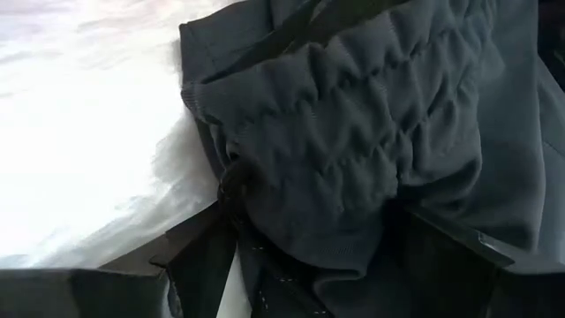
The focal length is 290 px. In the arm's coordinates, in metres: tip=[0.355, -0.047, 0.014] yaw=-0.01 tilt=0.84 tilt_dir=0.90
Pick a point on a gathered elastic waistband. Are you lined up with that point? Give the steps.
Gathered elastic waistband: pixel (335, 132)
Going straight down, the gripper lands at: (311, 211)
Error right in the image ≈ -0.012 m, ignoring height (the point only appears right of the landing spot because of the viewpoint)
Error up in the image ≈ 0.020 m
Image right, in the arm's axes = (cos(yaw), sin(yaw)) = (cos(-0.01), sin(-0.01)) = (1.000, -0.010)
Image up, in the arm's axes = (-sin(yaw), cos(yaw)) = (0.010, 1.000)
Move = error right * image right + error up * image up = -0.012 * (1.000, -0.010) + 0.020 * (0.010, 1.000) = (-0.012, 0.020) m
New position = tip + move = (0.355, -0.047) + (-0.012, 0.020) = (0.343, -0.027) m
Distance to move = sqrt((-0.012)^2 + 0.020^2) = 0.023 m
Lined up (within 0.02 m)? 0.023 >= 0.02, so no
